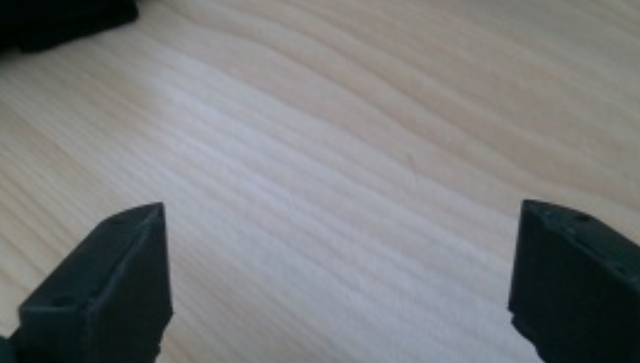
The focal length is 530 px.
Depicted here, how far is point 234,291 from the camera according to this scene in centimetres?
13.9

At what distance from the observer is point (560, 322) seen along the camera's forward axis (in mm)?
84

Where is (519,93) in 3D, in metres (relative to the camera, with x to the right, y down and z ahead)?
(0.070, -0.031, 0.189)

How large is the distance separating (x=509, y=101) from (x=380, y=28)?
5.5 centimetres

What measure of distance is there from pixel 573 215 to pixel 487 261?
62 millimetres

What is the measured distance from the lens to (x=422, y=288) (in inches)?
5.68

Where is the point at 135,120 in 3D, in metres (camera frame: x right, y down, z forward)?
(-0.060, -0.020, 0.169)

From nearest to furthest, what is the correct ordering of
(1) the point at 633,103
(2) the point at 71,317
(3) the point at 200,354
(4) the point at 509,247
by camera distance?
1. (2) the point at 71,317
2. (3) the point at 200,354
3. (4) the point at 509,247
4. (1) the point at 633,103

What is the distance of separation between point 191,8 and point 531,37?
5.14 inches

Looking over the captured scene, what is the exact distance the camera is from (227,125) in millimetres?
171

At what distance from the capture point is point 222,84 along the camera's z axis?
0.593ft

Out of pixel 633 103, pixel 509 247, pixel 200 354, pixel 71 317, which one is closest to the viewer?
pixel 71 317

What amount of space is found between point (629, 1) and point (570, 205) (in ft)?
0.37

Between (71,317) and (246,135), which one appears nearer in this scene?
(71,317)

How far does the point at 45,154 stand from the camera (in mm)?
159

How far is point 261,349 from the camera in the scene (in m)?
0.13

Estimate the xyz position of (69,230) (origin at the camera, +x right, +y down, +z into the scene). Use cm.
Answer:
(-7.1, 1.4, 14.5)

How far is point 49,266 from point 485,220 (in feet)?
0.41

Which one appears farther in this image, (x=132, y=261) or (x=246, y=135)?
(x=246, y=135)

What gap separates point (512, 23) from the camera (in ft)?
0.69

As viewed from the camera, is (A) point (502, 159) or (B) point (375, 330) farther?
(A) point (502, 159)

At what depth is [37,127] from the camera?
0.16 meters

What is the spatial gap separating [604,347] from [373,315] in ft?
0.23
